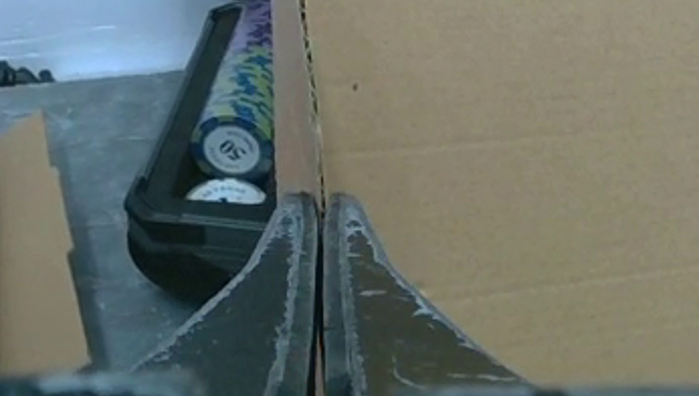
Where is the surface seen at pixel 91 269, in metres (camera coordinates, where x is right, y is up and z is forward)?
(-0.123, -0.034, 0.421)

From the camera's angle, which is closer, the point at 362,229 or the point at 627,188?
the point at 362,229

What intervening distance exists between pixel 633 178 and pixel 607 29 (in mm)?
38

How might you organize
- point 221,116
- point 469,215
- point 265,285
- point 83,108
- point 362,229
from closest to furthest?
point 265,285 < point 362,229 < point 469,215 < point 221,116 < point 83,108

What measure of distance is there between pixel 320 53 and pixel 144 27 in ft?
1.347

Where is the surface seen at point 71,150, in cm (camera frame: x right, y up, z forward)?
(-15.6, 2.7, 48.9)

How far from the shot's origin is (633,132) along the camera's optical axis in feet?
0.685

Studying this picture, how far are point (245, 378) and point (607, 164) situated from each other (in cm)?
15.1

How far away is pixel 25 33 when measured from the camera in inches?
21.39

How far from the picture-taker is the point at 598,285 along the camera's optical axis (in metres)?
0.218

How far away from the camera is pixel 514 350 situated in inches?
8.48

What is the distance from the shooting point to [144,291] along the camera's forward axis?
41.2cm

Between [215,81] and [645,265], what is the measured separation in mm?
268

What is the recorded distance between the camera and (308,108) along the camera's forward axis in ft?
0.562

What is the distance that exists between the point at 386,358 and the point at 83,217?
1.276 feet

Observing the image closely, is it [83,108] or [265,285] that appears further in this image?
[83,108]

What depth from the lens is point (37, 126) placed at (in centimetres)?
44.6

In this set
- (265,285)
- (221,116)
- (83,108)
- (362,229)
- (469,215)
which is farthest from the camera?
(83,108)

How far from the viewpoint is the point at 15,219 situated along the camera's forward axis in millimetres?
406

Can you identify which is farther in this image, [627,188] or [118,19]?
[118,19]

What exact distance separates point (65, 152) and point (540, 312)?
0.344 meters

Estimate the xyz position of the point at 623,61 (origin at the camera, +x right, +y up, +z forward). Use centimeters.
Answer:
(6.4, 3.2, 20.3)

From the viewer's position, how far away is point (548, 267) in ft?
0.696
